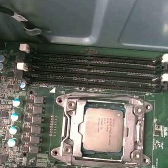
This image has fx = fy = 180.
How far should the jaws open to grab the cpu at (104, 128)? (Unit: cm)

4.5

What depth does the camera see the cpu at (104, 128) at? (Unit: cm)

18.9

